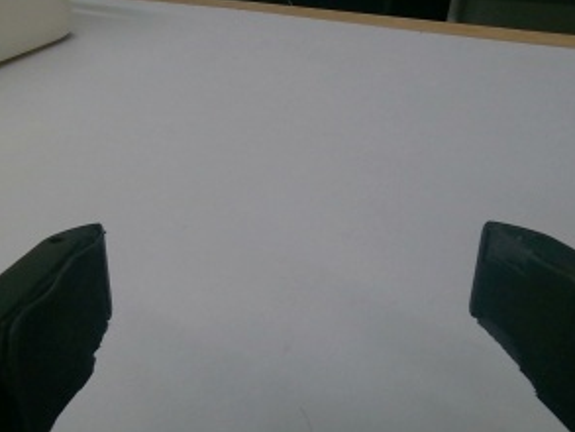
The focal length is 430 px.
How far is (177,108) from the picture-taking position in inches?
11.75

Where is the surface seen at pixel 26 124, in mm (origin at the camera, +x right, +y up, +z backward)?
(-183, 64, -285)

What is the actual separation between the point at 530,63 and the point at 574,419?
343 millimetres

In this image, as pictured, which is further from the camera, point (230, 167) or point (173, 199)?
point (230, 167)

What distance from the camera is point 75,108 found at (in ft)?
0.99

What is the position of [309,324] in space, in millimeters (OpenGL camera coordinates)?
(8, -42, -164)

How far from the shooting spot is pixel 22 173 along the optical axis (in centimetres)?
24.0

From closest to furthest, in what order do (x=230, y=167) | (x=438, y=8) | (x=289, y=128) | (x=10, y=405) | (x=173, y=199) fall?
1. (x=10, y=405)
2. (x=173, y=199)
3. (x=230, y=167)
4. (x=289, y=128)
5. (x=438, y=8)

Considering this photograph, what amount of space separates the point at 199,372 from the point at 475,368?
9.6cm

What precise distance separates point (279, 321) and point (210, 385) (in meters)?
0.04

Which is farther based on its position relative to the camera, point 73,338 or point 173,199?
point 173,199

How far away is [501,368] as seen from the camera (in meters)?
0.15

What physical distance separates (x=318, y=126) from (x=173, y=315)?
0.16 metres

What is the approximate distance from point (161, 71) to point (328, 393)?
0.978 ft

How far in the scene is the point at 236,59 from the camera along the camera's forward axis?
1.196 feet

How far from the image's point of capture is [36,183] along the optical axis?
23.4 cm

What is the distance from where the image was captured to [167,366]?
150 mm

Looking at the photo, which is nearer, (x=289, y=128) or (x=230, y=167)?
(x=230, y=167)

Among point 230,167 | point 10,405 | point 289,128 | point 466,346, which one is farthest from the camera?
point 289,128

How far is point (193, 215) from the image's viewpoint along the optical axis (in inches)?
8.37

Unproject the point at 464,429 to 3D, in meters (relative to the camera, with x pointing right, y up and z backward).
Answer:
(0.054, -0.066, -0.136)

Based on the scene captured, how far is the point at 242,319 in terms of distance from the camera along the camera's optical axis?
0.17 m

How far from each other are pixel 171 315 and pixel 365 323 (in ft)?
0.25
